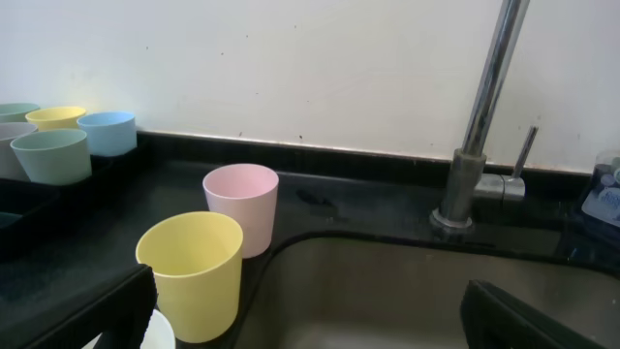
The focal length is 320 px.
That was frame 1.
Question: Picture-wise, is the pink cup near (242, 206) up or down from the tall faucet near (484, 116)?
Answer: down

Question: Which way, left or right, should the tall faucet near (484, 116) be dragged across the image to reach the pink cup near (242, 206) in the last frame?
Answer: left

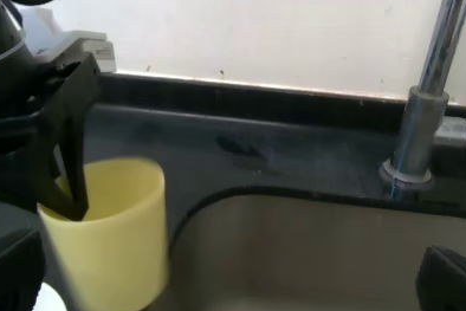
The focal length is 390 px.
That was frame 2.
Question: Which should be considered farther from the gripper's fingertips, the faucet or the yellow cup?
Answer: faucet

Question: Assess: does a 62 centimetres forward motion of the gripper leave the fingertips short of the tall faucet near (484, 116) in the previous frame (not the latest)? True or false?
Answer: false

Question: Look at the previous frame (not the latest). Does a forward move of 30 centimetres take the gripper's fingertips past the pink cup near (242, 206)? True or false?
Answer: true

